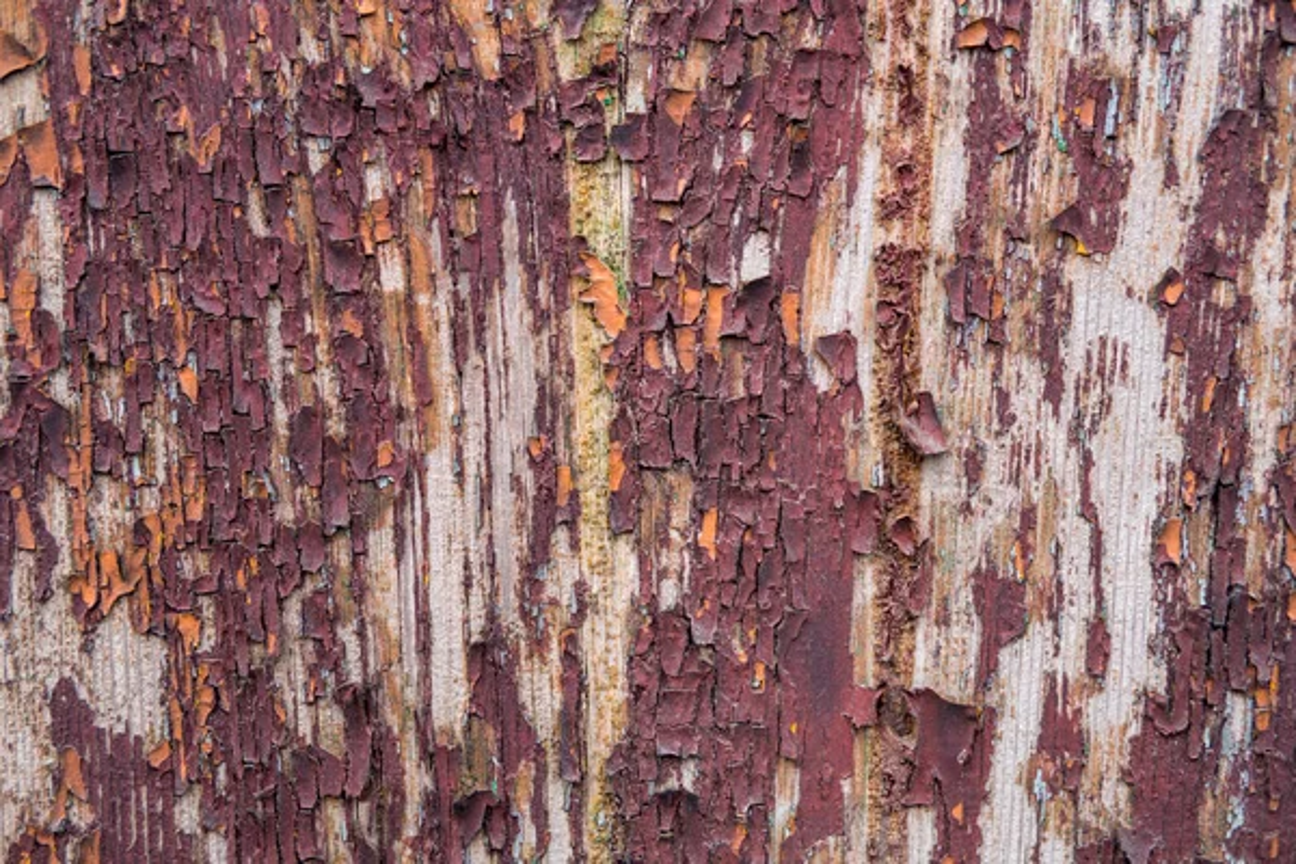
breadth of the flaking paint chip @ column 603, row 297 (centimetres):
0.9
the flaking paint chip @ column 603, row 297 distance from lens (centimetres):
42.2
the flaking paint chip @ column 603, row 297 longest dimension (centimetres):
2.1
